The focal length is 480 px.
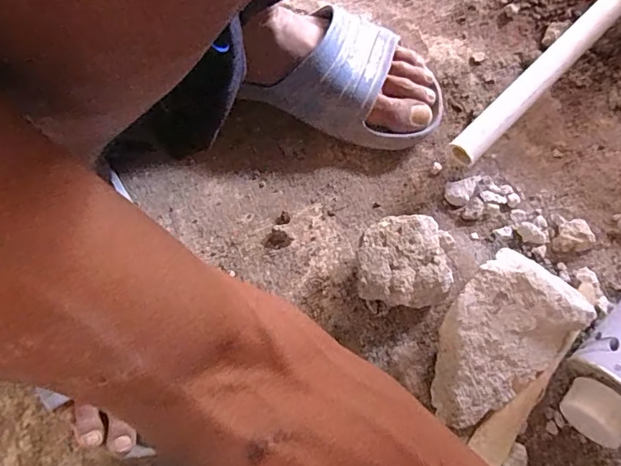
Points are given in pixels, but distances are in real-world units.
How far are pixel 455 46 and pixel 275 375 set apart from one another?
0.41m

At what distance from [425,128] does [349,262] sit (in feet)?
0.46

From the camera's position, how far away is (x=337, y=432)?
19.5 cm

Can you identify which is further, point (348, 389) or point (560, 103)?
point (560, 103)

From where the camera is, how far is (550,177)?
0.43 meters

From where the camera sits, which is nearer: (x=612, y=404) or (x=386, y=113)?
(x=612, y=404)

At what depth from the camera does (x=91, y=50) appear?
142 millimetres

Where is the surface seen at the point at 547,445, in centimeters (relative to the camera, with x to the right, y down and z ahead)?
(17.1, 15.3, 34.2)

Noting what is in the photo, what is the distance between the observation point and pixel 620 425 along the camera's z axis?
294 millimetres

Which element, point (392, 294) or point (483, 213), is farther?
point (483, 213)

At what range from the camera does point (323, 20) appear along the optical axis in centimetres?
42.6

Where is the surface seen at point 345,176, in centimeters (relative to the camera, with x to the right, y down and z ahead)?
(3.3, -5.2, 43.9)

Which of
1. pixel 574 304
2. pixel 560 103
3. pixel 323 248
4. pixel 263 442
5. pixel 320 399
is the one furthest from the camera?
pixel 560 103

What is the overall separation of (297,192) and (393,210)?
0.289 ft

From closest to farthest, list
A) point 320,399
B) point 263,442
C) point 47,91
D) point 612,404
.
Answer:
point 47,91, point 263,442, point 320,399, point 612,404

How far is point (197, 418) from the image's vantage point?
0.571 feet

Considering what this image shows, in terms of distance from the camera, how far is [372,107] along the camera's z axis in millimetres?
416

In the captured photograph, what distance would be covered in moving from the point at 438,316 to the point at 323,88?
0.699ft

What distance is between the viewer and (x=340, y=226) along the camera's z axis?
42.0 cm

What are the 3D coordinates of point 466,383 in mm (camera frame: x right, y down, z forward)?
(110, 105, 333)

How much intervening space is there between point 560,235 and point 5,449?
44.9 centimetres

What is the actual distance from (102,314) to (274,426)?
80 millimetres

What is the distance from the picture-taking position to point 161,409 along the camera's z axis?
6.68 inches
